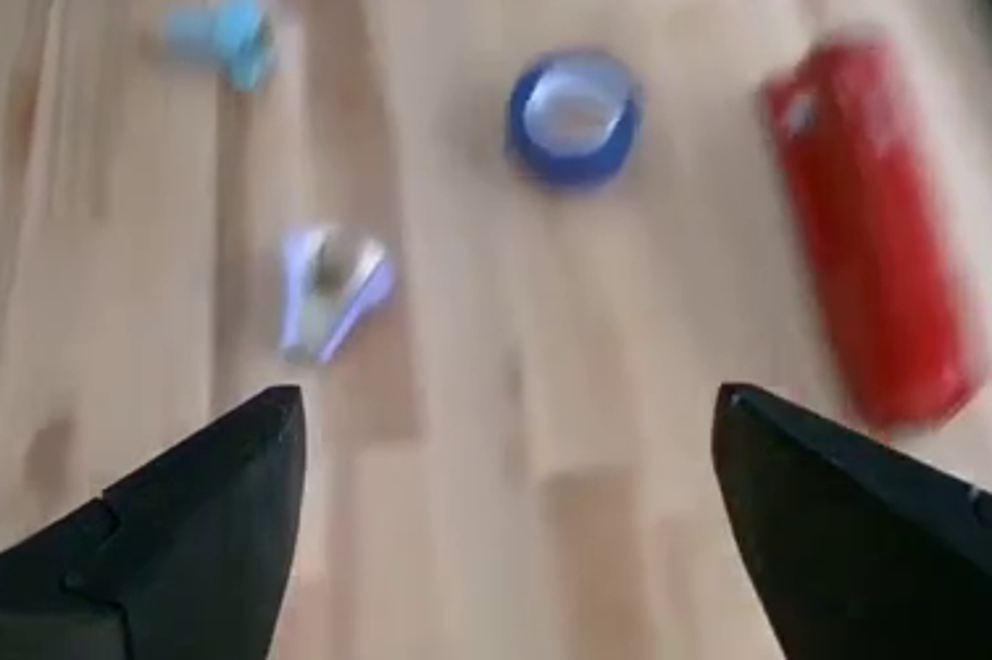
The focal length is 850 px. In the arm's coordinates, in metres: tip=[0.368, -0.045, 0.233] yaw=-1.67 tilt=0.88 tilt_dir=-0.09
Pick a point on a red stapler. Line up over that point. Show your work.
Red stapler: pixel (877, 230)
Where the gripper would land: (471, 643)
Error right in the image: about 0.165 m
Error up in the image: about 0.150 m
Image right, in the arm's axes = (cos(yaw), sin(yaw)) = (cos(-1.67), sin(-1.67)) = (-0.099, -0.995)
Image up, in the arm's axes = (-sin(yaw), cos(yaw)) = (0.995, -0.099)
Move = error right * image right + error up * image up = 0.165 * (-0.099, -0.995) + 0.150 * (0.995, -0.099) = (0.133, -0.179) m
New position = tip + move = (0.368, -0.045) + (0.133, -0.179) = (0.501, -0.224) m
Length of the move = sqrt(0.133^2 + (-0.179)^2) = 0.223 m
Lined up already (within 0.02 m)? 0.223 >= 0.02, so no
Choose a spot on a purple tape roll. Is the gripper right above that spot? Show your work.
Purple tape roll: pixel (577, 111)
Where the gripper would land: (471, 643)
Error right in the image: about 0.053 m
Error up in the image: about 0.233 m
Image right, in the arm's axes = (cos(yaw), sin(yaw)) = (cos(-1.67), sin(-1.67)) = (-0.099, -0.995)
Image up, in the arm's axes = (-sin(yaw), cos(yaw)) = (0.995, -0.099)
Move = error right * image right + error up * image up = 0.053 * (-0.099, -0.995) + 0.233 * (0.995, -0.099) = (0.227, -0.076) m
New position = tip + move = (0.368, -0.045) + (0.227, -0.076) = (0.595, -0.121) m
Length of the move = sqrt(0.227^2 + (-0.076)^2) = 0.239 m
Lined up (within 0.02 m)? 0.239 >= 0.02, so no
